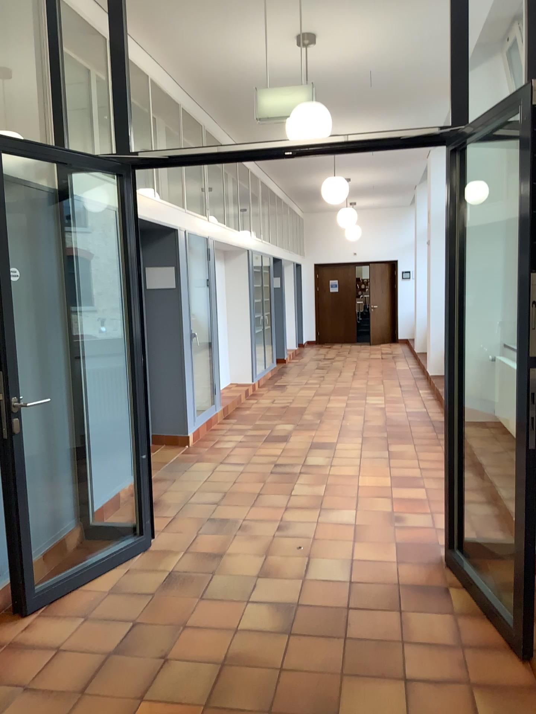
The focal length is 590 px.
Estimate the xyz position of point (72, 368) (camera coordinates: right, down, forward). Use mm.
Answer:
(-1205, 118, 3686)

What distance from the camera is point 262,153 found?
3.41 meters

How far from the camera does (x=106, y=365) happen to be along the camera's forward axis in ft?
13.7

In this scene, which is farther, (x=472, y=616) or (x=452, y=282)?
(x=452, y=282)

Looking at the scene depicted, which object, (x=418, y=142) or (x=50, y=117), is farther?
(x=50, y=117)

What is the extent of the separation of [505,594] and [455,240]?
1.75 m

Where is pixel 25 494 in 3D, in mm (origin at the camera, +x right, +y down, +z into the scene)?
(-1169, 700, 2875)

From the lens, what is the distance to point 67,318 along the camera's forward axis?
3.63 metres

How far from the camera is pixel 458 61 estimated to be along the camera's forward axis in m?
3.08

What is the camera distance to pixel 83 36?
4.25 meters

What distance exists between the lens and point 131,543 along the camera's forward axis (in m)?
3.48

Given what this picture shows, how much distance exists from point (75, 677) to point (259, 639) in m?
0.77

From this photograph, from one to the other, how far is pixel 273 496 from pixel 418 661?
2014 mm

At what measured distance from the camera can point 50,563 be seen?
3.31m

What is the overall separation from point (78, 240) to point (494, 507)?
3253 millimetres

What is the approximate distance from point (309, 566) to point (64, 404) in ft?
5.68

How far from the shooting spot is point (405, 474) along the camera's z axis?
4762mm

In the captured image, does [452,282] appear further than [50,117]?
No

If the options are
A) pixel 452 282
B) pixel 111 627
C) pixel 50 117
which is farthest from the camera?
pixel 50 117

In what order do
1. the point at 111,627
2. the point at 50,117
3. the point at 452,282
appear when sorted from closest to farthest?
1. the point at 111,627
2. the point at 452,282
3. the point at 50,117

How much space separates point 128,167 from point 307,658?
8.91 ft

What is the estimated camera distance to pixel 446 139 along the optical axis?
10.1 ft

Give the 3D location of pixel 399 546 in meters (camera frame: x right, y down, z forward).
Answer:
(0.77, 1.15, 3.47)
